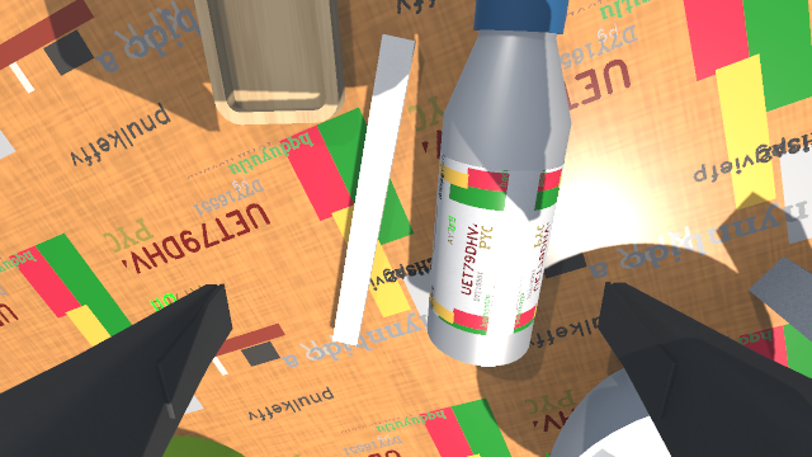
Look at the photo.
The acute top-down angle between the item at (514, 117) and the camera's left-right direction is 87 deg.
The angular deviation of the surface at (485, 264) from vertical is 81 deg.
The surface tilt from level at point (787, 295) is 90 deg.
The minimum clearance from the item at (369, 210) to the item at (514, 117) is 0.02 m.
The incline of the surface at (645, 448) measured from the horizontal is 0 deg.
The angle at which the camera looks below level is 66 deg.
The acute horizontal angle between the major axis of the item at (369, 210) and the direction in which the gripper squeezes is 78 deg.
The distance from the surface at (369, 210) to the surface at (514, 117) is 0.08 m.
